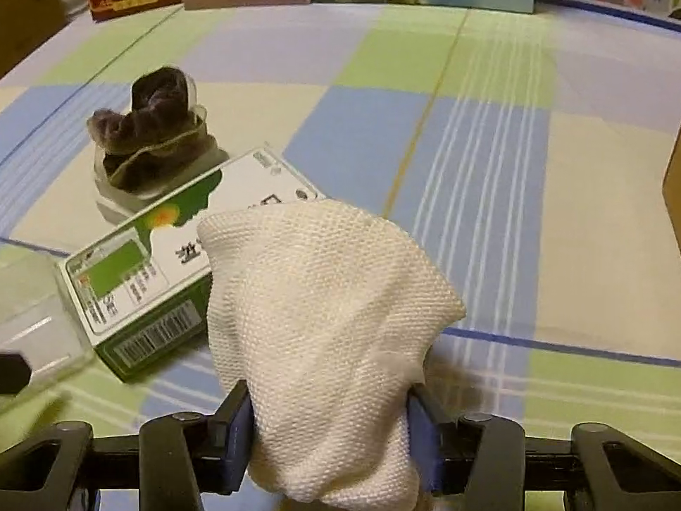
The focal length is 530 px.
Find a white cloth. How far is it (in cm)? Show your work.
Pixel: (329, 306)
Edge pixels: (324, 200), (354, 510)
Span in pixels = sqrt((354 - 324)^2 + (510 - 200)^2) = 311 px
True span ≈ 7.5 cm
Depth = focal length * true span / span in pixels = 530 * 7.5 / 311 = 12.8 cm
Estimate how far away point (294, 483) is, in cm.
11.1
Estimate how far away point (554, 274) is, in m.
0.216
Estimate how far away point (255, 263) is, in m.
0.128
